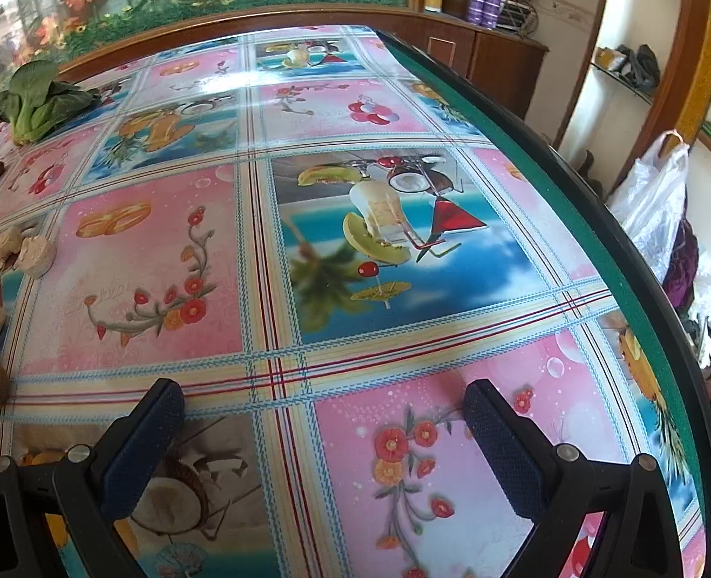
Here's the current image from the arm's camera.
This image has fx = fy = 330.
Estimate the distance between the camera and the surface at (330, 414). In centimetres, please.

It's roughly 11.0 cm from the lens.

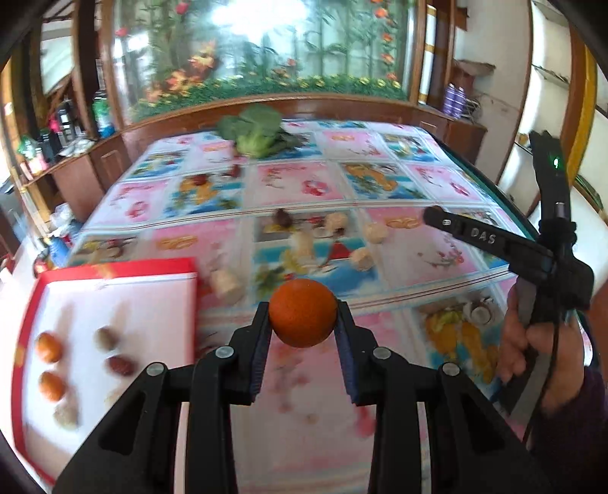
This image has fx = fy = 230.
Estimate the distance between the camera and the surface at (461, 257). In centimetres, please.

It's roughly 24.9 cm from the lens.

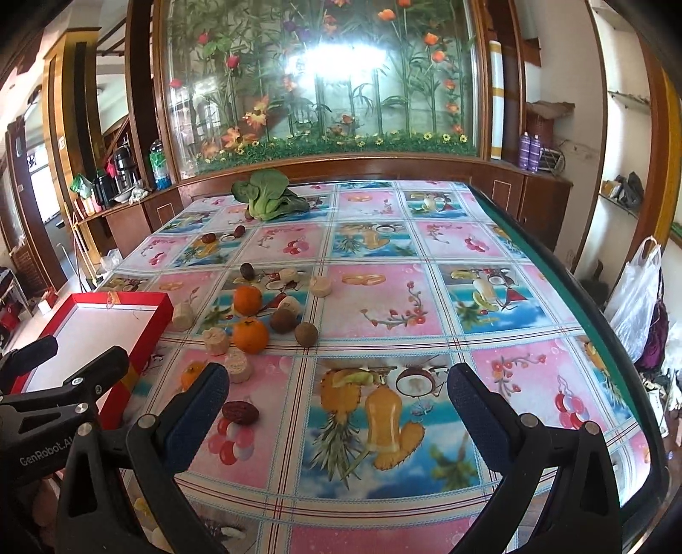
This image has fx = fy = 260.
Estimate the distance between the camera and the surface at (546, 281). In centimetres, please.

It's roughly 29.5 cm from the lens.

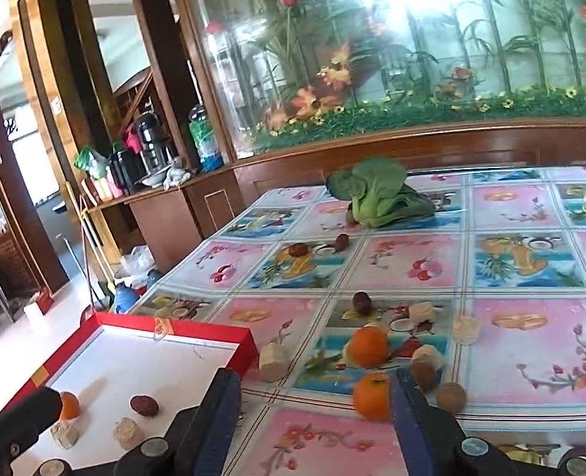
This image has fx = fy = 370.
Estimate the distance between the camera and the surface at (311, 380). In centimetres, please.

It's roughly 29.7 cm from the lens.

